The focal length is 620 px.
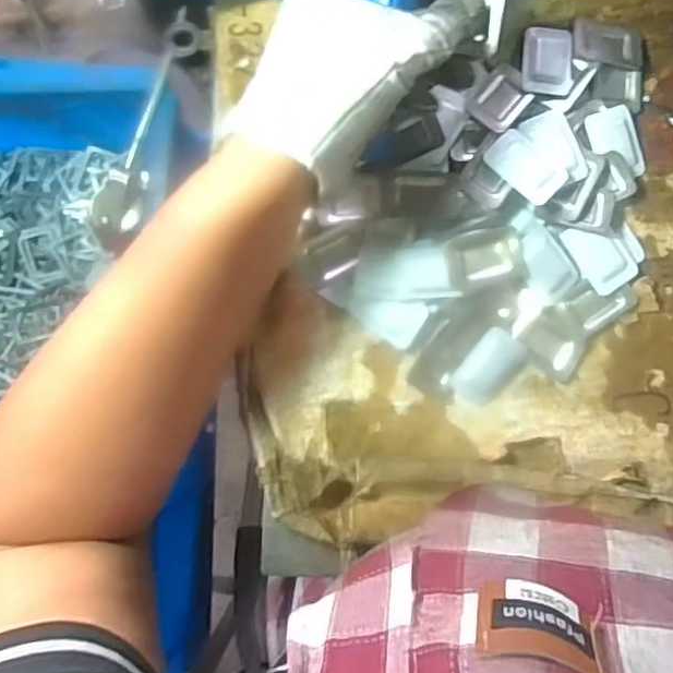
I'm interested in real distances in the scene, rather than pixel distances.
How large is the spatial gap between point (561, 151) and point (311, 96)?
14.3 centimetres

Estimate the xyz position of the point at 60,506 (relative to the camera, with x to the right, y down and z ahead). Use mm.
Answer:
(-107, 64, 273)

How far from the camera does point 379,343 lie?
336mm

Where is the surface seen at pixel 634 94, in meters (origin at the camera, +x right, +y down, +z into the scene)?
(0.166, -0.134, 0.310)

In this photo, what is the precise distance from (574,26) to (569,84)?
0.108 ft

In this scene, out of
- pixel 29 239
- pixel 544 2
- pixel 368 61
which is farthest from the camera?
pixel 29 239

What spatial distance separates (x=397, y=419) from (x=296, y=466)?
0.057 meters

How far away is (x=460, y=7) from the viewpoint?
0.247 metres

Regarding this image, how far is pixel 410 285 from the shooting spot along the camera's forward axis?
318 mm

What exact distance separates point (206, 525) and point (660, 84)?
510 mm

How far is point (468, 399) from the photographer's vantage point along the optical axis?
1.095 ft

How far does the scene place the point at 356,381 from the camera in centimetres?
33.9

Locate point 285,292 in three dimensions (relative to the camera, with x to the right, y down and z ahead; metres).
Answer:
(-0.026, -0.026, 0.342)

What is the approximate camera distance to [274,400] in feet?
1.108

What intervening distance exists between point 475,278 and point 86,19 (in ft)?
4.132

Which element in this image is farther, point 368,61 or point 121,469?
point 121,469

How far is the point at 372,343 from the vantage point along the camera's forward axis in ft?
1.106

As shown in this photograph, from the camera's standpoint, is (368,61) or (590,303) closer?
(368,61)

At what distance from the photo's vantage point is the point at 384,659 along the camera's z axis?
235mm

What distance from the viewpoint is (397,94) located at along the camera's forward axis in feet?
0.773

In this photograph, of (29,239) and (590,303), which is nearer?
(590,303)

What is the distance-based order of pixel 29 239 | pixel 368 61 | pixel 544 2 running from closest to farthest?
pixel 368 61, pixel 544 2, pixel 29 239

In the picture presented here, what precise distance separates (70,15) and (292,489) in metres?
1.238
